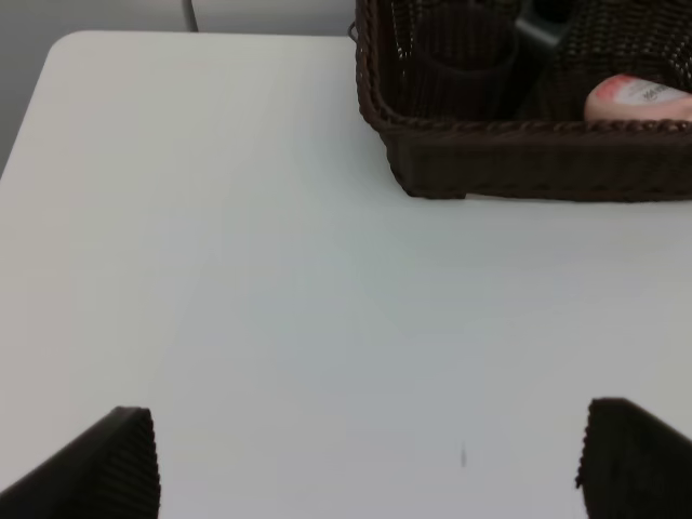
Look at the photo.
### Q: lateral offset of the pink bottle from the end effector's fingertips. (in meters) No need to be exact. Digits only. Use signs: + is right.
+0.20

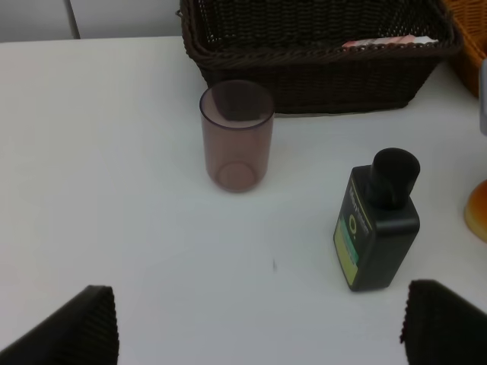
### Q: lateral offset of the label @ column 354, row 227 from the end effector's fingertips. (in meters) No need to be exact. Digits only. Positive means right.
+0.08

